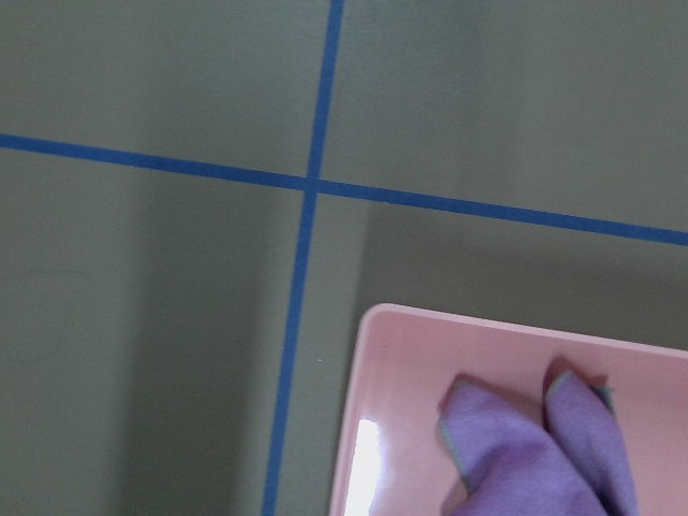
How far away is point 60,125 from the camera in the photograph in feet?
1.222

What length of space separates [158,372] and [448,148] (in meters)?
0.276

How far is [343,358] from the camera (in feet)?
1.231

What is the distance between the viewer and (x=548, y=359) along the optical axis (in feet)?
1.224

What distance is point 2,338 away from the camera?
14.71 inches

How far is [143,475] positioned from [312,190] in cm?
25.0

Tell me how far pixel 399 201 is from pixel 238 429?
211mm

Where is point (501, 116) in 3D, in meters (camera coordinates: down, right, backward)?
(-0.105, 0.118, -0.375)

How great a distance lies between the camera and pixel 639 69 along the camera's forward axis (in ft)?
1.231

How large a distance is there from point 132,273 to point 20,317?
0.298 ft

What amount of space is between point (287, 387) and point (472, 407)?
136mm

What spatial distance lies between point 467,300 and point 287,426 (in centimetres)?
16.6

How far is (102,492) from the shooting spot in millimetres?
375

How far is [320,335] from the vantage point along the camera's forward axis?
375 millimetres

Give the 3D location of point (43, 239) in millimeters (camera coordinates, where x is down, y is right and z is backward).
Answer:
(-13, -227, -373)

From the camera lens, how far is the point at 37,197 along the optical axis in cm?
37.3

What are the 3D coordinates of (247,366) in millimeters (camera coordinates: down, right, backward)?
(83, -74, -375)

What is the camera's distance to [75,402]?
37.4cm
